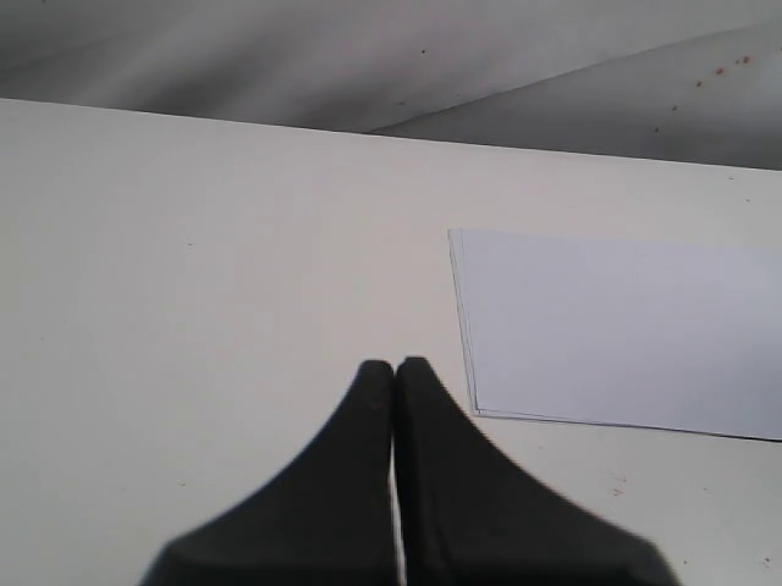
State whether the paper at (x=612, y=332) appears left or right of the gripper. right
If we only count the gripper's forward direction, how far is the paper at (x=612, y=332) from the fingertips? Approx. 0.277 m.
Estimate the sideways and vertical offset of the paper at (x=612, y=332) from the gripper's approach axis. Right: 0.153 m, down: 0.119 m.
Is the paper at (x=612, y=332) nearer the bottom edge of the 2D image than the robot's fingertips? No.
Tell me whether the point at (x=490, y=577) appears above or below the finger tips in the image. Below.
